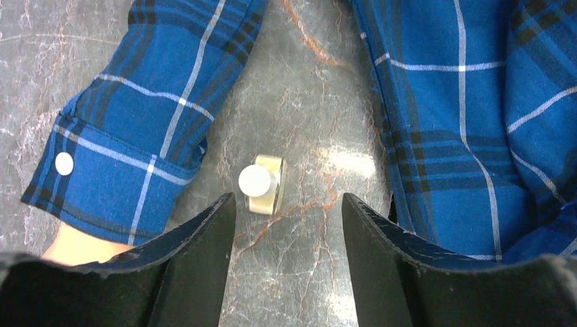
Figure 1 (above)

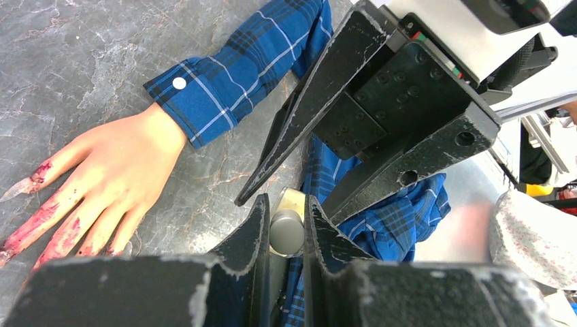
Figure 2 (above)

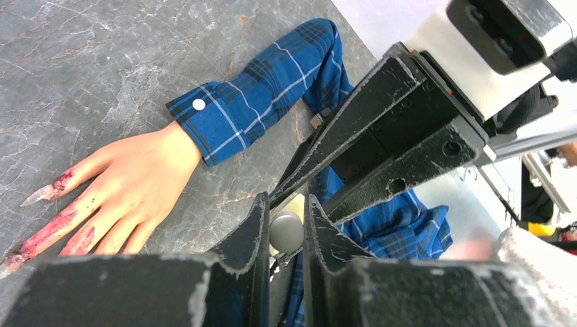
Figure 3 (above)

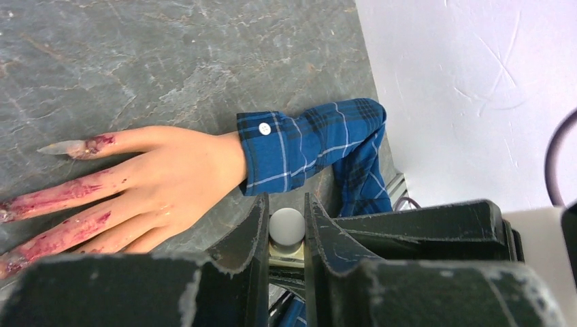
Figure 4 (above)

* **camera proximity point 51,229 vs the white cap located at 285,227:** the white cap located at 285,227
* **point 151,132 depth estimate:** 22.8 cm
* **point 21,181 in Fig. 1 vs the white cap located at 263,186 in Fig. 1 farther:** point 21,181 in Fig. 1
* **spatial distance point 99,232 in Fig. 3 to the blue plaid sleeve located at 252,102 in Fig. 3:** 20.6 cm
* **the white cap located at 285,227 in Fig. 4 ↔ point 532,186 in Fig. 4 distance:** 67.6 cm
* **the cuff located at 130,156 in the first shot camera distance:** 16.0 cm
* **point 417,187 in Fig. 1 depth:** 17.2 cm
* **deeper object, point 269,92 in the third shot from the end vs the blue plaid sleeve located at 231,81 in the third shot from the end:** point 269,92 in the third shot from the end
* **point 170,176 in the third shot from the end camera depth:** 31.4 cm
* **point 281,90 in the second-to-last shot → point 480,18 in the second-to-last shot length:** 30.8 cm
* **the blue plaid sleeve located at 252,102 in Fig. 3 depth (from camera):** 35.7 cm
